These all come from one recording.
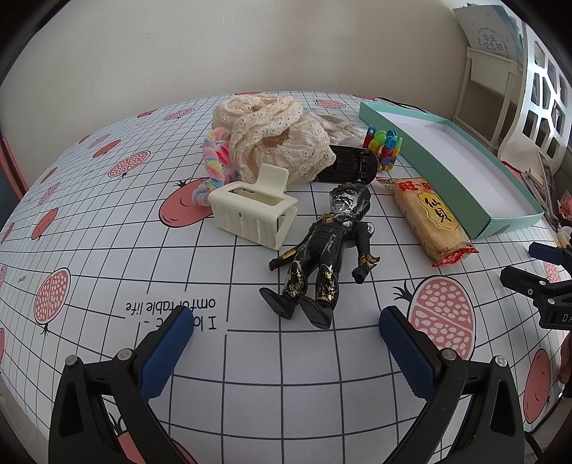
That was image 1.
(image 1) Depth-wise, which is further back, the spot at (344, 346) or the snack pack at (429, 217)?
the snack pack at (429, 217)
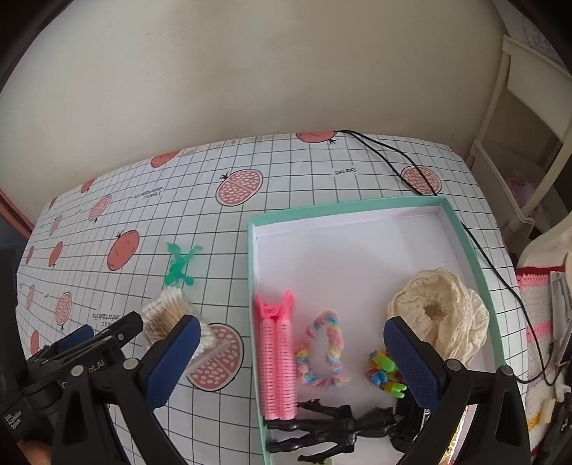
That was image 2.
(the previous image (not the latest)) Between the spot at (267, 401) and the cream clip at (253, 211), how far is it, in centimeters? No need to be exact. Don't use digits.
ten centimetres
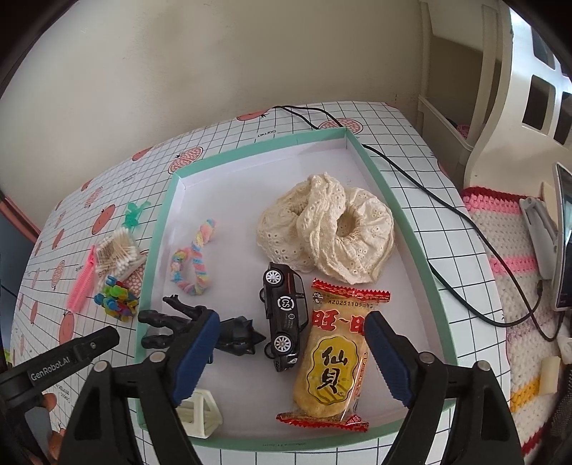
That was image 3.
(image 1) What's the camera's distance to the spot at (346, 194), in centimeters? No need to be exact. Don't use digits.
thirteen centimetres
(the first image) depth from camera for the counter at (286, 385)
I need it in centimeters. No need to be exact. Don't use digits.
nine centimetres
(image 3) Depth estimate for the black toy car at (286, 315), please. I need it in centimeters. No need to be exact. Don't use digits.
thirteen centimetres
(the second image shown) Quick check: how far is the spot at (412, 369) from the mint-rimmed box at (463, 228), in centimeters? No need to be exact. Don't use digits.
twenty centimetres
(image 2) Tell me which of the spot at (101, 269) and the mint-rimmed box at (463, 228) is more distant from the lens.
the spot at (101, 269)
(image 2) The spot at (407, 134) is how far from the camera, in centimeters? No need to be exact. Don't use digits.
thirty-seven centimetres
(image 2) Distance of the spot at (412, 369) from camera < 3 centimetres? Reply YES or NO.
NO
